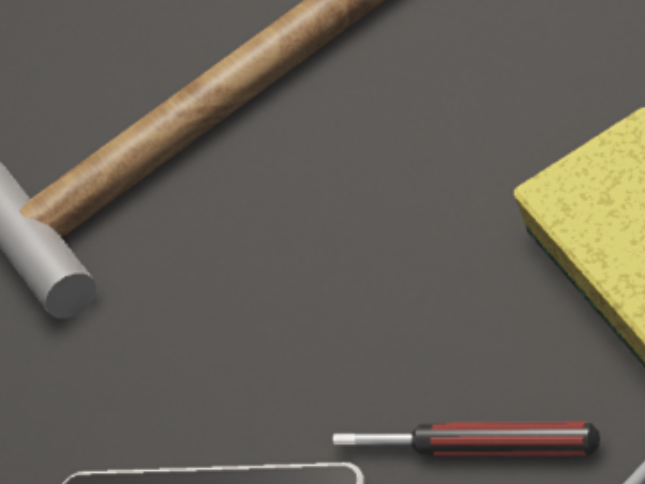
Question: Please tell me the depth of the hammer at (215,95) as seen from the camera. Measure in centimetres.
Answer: 79.3

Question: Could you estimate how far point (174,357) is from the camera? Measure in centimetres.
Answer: 72.6

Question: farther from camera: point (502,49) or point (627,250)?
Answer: point (502,49)

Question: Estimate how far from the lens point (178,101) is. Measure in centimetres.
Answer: 79.3

